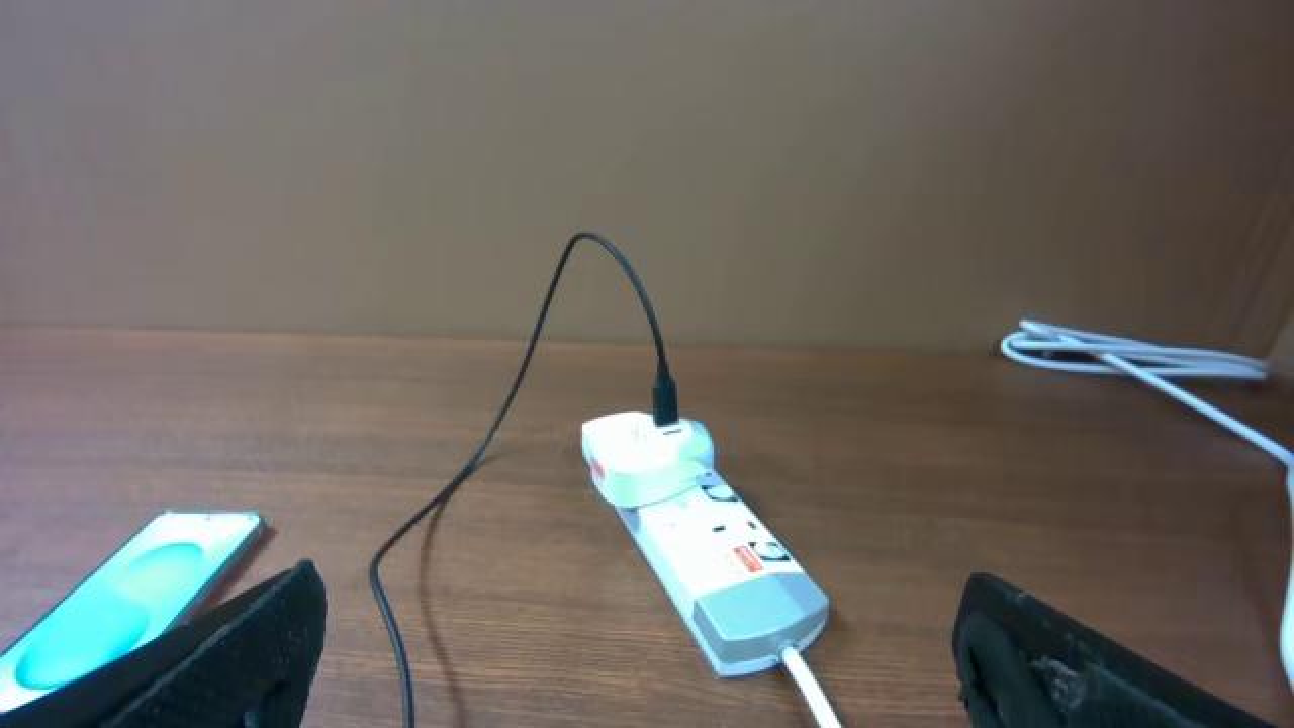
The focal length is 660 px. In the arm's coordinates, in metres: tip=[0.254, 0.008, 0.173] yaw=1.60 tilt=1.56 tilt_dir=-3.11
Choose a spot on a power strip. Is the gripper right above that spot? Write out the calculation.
Power strip: at (749, 599)
Going straight down, the gripper lands: below the image
Error right in the image ≈ 0.052 m
Error up in the image ≈ 0.162 m
Image right, in the arm's axes = (cos(yaw), sin(yaw)) = (cos(1.60), sin(1.60)) = (-0.029, 1.000)
Image up, in the arm's axes = (-sin(yaw), cos(yaw)) = (-1.000, -0.029)
Move = error right × image right + error up × image up = 0.052 × (-0.029, 1.000) + 0.162 × (-1.000, -0.029) = (-0.164, 0.047) m
Goal = tip + move = (0.254, 0.008) + (-0.164, 0.047) = (0.090, 0.055) m
Length of the move = √((-0.164)² + 0.047²) = 0.171 m
Lined up (within 0.02 m)? 0.171 ≥ 0.02, so no
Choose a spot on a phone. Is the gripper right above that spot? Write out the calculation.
Phone: at (164, 569)
Going straight down, the gripper lands: below the image
Error right in the image ≈ -0.256 m
Error up in the image ≈ 0.196 m
Image right, in the arm's axes = (cos(yaw), sin(yaw)) = (cos(1.60), sin(1.60)) = (-0.029, 1.000)
Image up, in the arm's axes = (-sin(yaw), cos(yaw)) = (-1.000, -0.029)
Move = error right × image right + error up × image up = -0.256 × (-0.029, 1.000) + 0.196 × (-1.000, -0.029) = (-0.189, -0.262) m
Goal = tip + move = (0.254, 0.008) + (-0.189, -0.262) = (0.065, -0.254) m
Length of the move = √((-0.189)² + (-0.262)²) = 0.323 m
Lined up (within 0.02 m)? 0.323 ≥ 0.02, so no
